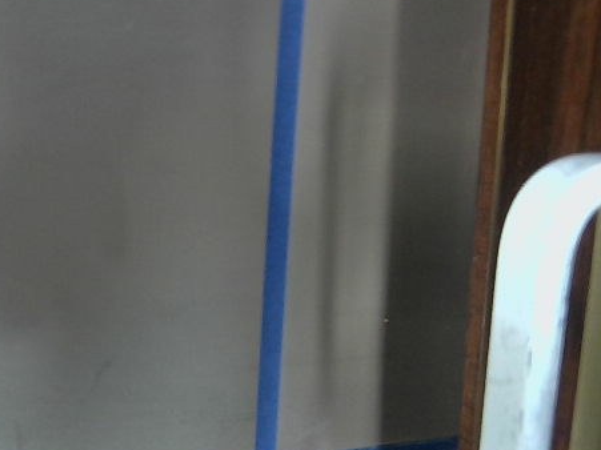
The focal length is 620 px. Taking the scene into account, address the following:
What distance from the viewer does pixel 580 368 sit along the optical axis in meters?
0.16

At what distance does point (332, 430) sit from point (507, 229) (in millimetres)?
175

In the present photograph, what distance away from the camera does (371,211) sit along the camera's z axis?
27.3cm

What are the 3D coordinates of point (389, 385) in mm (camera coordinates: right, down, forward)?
(42, 76, 290)

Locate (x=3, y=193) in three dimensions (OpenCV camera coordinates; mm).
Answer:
(-105, -11, 213)

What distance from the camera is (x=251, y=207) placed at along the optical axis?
9.86 inches

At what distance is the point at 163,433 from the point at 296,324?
7.2 cm

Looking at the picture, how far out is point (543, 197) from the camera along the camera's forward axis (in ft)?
0.43

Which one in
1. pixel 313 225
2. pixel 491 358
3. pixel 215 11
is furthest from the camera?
pixel 313 225

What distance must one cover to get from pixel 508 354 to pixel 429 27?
0.590 feet

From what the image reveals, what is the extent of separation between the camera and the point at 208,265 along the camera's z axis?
0.809ft

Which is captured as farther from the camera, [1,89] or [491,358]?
[1,89]

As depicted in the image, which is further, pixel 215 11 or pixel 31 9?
pixel 215 11

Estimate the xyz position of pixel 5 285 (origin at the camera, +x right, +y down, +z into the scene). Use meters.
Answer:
(-0.106, 0.022, 0.217)

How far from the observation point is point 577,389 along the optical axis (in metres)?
0.16

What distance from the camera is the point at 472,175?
29.1 centimetres

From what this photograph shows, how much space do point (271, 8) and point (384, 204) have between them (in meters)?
0.09

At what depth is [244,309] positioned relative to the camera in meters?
0.26

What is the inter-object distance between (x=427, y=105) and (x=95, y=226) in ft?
0.49

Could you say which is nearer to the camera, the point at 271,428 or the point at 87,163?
the point at 87,163

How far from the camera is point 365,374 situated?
0.28 meters

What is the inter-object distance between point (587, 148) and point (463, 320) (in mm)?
111

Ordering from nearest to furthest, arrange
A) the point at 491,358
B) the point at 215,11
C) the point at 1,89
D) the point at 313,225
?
the point at 491,358 < the point at 1,89 < the point at 215,11 < the point at 313,225
